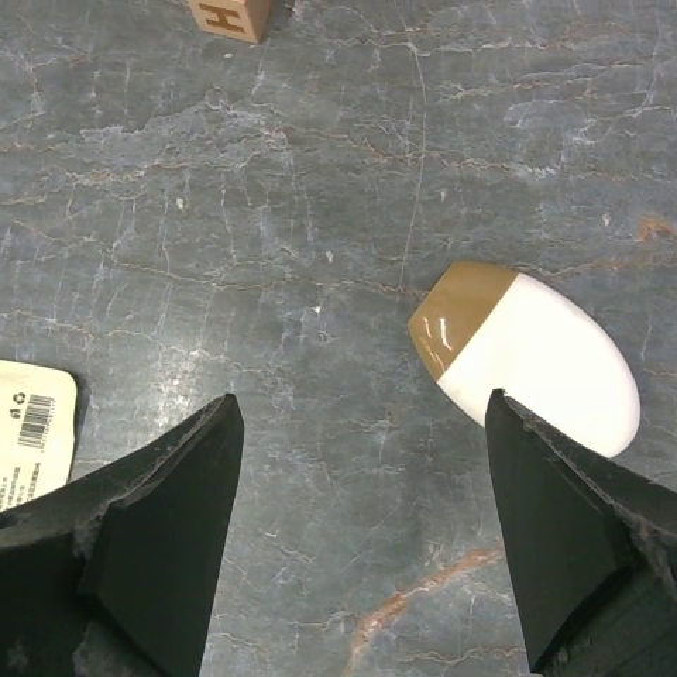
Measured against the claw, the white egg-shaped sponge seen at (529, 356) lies right.
